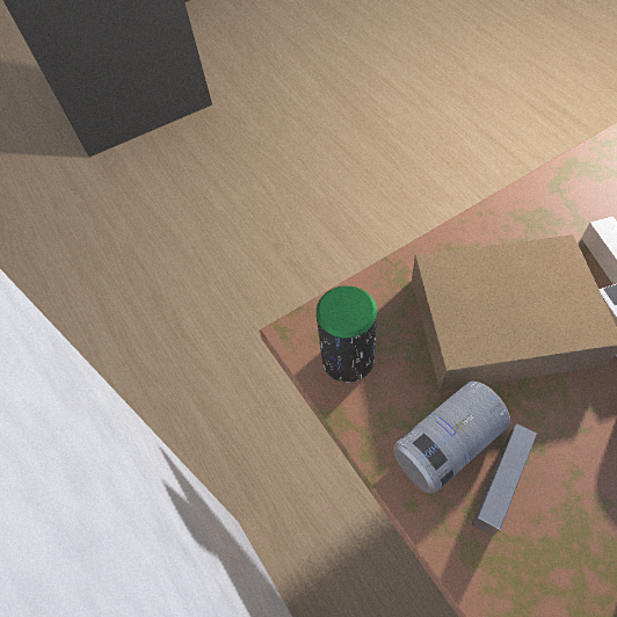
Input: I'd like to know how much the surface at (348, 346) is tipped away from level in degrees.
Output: approximately 90 deg
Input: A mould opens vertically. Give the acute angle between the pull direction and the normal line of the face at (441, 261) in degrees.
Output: approximately 0 deg
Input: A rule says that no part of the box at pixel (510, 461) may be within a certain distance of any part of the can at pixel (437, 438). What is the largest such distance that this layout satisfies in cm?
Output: approximately 0.6 cm
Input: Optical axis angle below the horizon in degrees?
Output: approximately 58 deg
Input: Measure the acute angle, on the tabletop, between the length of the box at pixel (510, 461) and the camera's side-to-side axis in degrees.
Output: approximately 59 deg
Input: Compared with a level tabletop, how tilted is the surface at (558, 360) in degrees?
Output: approximately 89 deg
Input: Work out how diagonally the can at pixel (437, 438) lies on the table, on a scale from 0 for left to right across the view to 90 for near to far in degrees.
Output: approximately 37 deg
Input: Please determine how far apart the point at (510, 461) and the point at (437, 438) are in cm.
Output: approximately 8.7 cm
